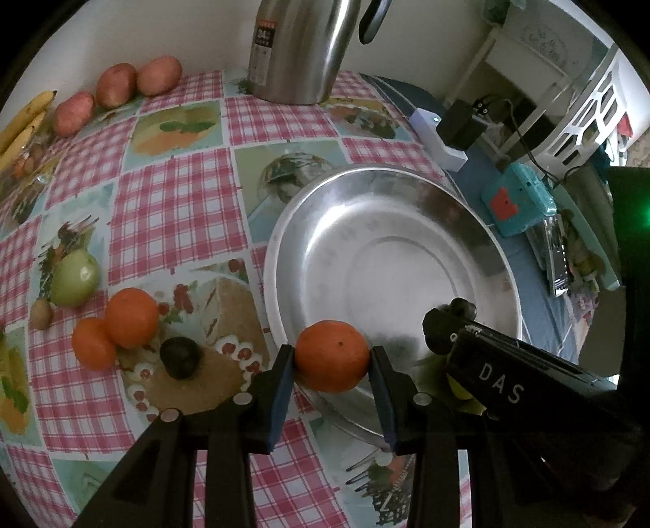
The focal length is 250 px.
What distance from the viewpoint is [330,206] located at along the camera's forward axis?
19.0 centimetres

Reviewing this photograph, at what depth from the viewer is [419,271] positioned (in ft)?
0.687

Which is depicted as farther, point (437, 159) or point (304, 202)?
point (437, 159)

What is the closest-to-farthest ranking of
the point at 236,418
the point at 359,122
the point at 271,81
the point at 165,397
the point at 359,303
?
the point at 236,418, the point at 165,397, the point at 359,303, the point at 271,81, the point at 359,122

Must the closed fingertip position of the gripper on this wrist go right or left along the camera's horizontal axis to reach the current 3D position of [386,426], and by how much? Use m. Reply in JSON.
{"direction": "right", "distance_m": 0.020}

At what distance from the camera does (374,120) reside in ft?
0.927

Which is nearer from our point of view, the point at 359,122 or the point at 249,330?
the point at 249,330

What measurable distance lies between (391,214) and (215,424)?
212mm

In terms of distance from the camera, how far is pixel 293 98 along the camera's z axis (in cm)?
25.0

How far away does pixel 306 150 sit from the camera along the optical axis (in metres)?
0.226

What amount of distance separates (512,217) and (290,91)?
32.2cm

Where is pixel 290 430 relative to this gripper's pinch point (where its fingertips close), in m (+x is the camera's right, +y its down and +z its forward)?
(-0.025, 0.058, 0.009)

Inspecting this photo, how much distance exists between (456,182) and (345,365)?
0.295 metres

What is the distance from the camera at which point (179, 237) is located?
16.3 cm

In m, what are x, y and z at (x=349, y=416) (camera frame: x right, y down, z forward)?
(0.012, 0.072, 0.125)

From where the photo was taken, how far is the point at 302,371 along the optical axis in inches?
4.24

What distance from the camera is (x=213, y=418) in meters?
0.064

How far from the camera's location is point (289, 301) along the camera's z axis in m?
0.150

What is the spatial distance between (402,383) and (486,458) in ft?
0.144

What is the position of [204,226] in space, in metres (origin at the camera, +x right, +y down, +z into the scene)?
(-0.096, -0.046, 0.172)

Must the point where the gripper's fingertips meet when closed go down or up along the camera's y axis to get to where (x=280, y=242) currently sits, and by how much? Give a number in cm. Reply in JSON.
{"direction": "up", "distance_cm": 6.1}

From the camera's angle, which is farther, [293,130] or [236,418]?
[293,130]

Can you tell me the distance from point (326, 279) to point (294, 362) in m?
0.083

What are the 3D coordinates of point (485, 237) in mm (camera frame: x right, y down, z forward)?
(157, -49, 212)

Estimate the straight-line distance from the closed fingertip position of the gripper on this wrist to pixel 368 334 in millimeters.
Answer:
54

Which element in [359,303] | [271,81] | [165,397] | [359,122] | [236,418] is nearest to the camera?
[236,418]
